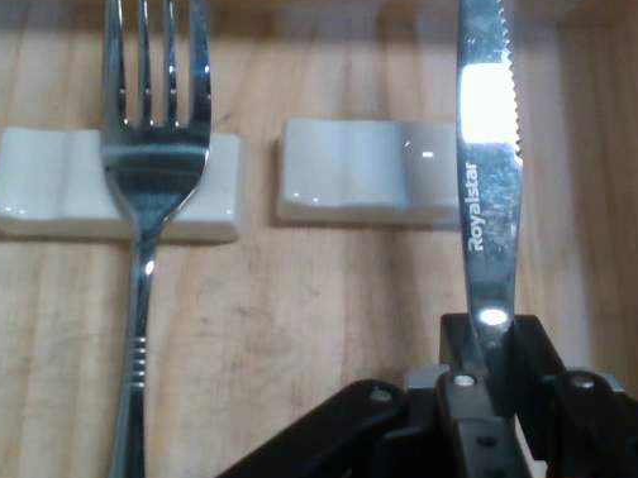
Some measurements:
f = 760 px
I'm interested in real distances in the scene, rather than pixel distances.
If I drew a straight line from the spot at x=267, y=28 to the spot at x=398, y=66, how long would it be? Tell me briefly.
Best guess: 1.9 inches.
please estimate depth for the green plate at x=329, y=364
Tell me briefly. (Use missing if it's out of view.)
missing
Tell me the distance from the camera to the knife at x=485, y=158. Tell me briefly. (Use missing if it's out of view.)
I'd say 7.1 inches.
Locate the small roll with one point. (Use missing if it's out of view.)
missing
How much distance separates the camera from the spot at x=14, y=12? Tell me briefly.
Roughly 11.0 inches from the viewpoint.
